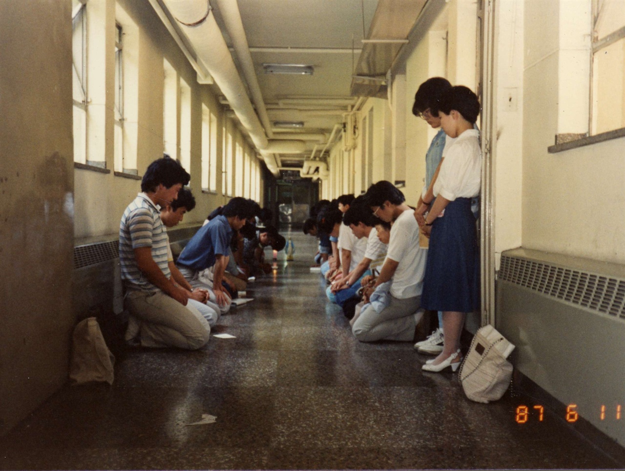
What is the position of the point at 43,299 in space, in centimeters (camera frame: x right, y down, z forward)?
(-130, 31, 276)

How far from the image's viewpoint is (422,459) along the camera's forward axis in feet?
7.25

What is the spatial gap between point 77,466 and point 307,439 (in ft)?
2.94

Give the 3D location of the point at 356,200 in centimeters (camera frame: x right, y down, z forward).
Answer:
(39, -31, 499)

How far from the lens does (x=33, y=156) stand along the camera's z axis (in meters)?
2.62

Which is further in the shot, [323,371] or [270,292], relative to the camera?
[270,292]

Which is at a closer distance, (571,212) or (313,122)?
(571,212)

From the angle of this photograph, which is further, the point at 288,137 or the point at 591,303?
the point at 288,137

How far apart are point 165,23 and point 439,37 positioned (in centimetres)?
317

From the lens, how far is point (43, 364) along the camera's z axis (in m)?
2.79

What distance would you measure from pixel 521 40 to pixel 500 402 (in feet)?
6.71

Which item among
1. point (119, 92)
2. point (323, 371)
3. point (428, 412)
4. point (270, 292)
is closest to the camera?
point (428, 412)

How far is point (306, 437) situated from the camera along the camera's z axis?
2414 mm

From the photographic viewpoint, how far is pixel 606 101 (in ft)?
9.29

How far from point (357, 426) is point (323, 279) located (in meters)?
5.91

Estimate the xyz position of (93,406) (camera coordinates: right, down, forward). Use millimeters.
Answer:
(-1072, 839, 2789)

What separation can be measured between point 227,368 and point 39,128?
175cm

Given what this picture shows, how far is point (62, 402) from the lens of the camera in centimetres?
283

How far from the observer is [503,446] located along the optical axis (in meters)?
2.33

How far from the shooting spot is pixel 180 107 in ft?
28.1

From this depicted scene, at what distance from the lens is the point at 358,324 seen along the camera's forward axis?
169 inches

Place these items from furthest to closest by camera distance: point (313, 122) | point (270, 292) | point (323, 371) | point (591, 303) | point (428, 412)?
point (313, 122) > point (270, 292) > point (323, 371) > point (428, 412) > point (591, 303)

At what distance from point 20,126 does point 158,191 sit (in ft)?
4.80
